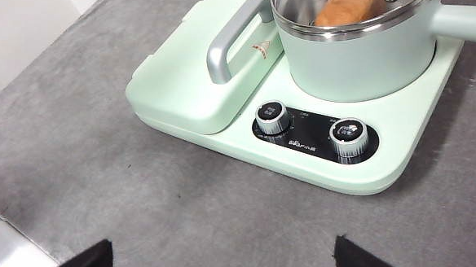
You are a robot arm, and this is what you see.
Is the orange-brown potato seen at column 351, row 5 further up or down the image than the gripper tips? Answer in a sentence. The orange-brown potato seen at column 351, row 5 is further up in the image.
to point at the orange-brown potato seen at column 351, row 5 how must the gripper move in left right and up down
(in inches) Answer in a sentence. Slide 4.7 inches right and 3.3 inches up.
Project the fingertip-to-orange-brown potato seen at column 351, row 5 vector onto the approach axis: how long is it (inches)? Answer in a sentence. That'd be 10.6 inches.
